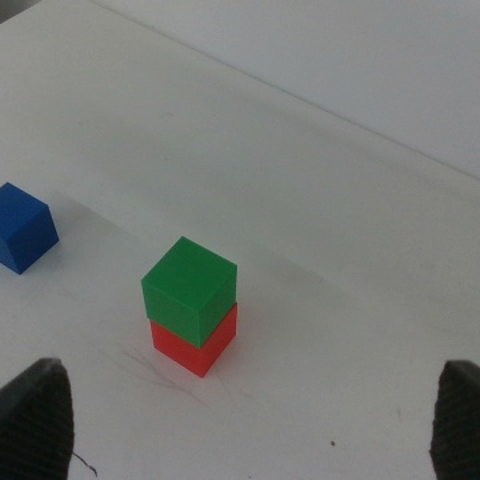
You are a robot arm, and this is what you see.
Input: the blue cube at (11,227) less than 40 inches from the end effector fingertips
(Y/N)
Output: Y
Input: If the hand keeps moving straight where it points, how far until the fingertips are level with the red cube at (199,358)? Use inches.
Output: 12.0 inches forward.
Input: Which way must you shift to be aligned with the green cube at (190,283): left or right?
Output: Left.
